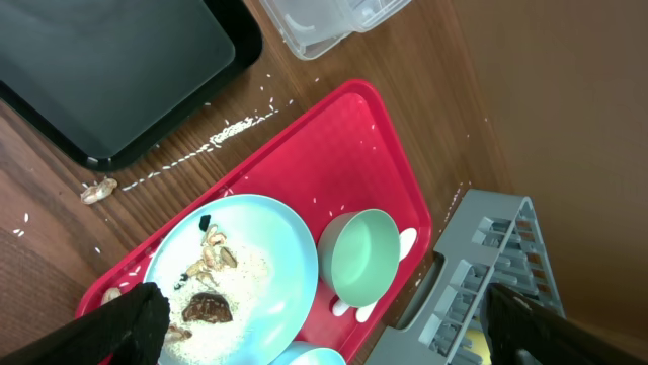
<question>If you stretched a string from the surface at [543, 52] straight to the surface at [265, 50], how long would it be? Measure in centimeters. Reply in plain English.</question>
<answer>~46.4 centimetres</answer>
<question>what is distance of the surface at [543, 52] to the camera
Measure in centimeters. Reply in plain English.</question>
<answer>It's roughly 53.2 centimetres from the lens.</answer>
<question>From this vantage point, how far off is the surface at [265, 284]? Measure in centimeters. Reply in plain English.</question>
<answer>Maybe 35.0 centimetres.</answer>
<question>How much distance separates the camera from the surface at [16, 40]? Measure in centimeters. Reply in plain English.</question>
<answer>I'd say 22.9 centimetres.</answer>
<question>Hey, which is nearer the camera, the surface at [527, 340] or the surface at [69, 157]? Reply in plain English.</question>
<answer>Should be the surface at [527, 340].</answer>
<question>Let me know whether the surface at [265, 50] is farther from the camera than 50 centimetres. (Y/N)</question>
<answer>N</answer>
<question>What's the camera's distance to the surface at [382, 114]? Measure in centimeters. Reply in plain English.</question>
<answer>Roughly 44.6 centimetres from the viewpoint.</answer>
<question>Give the 3D distance separating the surface at [16, 40] and the surface at [527, 340]. Measure in centimeters. Reply in plain English.</question>
<answer>Around 33.3 centimetres, point to point.</answer>
